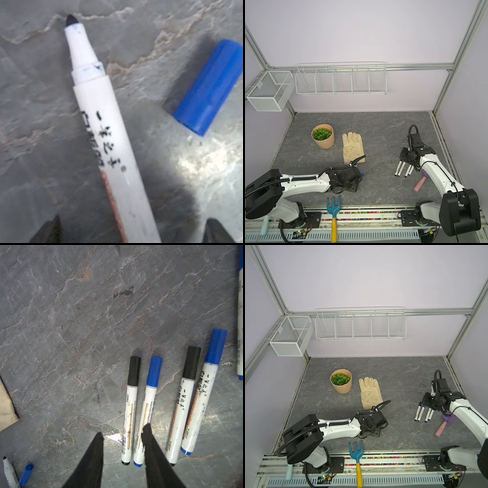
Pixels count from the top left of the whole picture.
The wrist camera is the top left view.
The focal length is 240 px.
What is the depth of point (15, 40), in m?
0.091
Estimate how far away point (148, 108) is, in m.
0.098
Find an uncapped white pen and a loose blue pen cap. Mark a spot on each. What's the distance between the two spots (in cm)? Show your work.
Uncapped white pen: at (105, 130), depth ≈ 8.3 cm
Loose blue pen cap: at (210, 87), depth ≈ 8.7 cm
Gap across the image ≈ 4.1 cm
Depth gap = 8.7 − 8.3 = 0.4 cm
Straight-line distance = √(gap across the image² + depth gap²) = √(4.1² + 0.4²) = 4.1 cm
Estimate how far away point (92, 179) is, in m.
0.098
